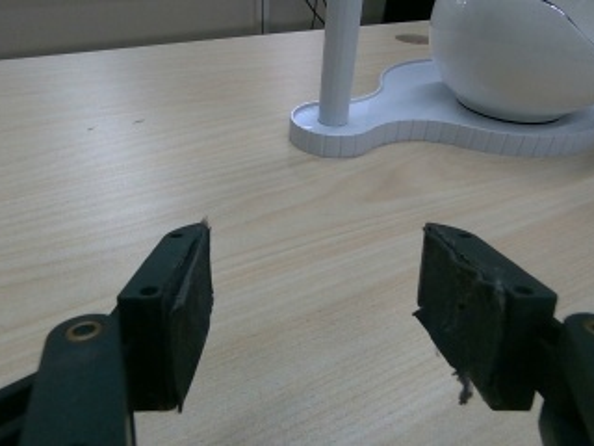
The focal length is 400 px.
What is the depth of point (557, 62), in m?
0.225
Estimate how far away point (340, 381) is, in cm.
13.6
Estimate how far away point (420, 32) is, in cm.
53.7
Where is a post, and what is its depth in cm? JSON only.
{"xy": [338, 60], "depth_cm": 24.0}
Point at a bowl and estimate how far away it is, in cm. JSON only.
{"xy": [541, 56], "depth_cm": 22.6}
